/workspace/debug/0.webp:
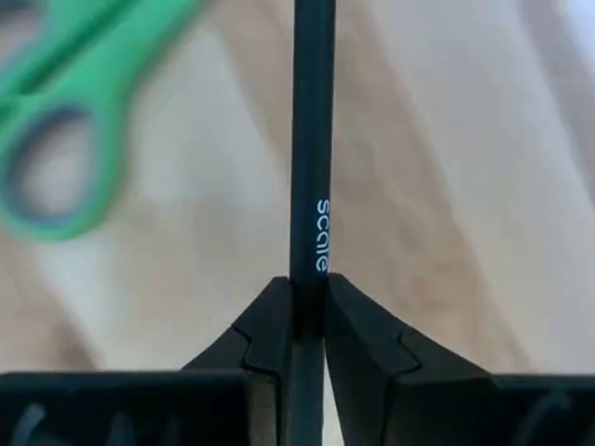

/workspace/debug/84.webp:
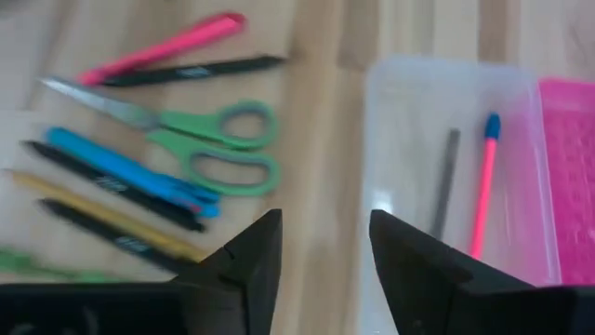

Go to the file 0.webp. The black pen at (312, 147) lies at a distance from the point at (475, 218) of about 3.0 inches.
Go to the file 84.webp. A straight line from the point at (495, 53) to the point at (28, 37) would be 15.8 inches long.
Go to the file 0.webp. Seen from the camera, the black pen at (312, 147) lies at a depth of 3.6 inches.
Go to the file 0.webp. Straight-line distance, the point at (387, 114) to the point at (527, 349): 3.8 inches.
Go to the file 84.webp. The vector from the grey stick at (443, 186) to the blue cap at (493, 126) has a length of 2.6 inches.
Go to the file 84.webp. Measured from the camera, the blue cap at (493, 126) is 9.7 inches away.
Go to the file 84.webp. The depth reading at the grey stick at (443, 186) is 9.6 inches.
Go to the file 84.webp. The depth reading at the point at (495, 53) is 11.1 inches.
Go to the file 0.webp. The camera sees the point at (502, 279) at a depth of 5.6 inches.
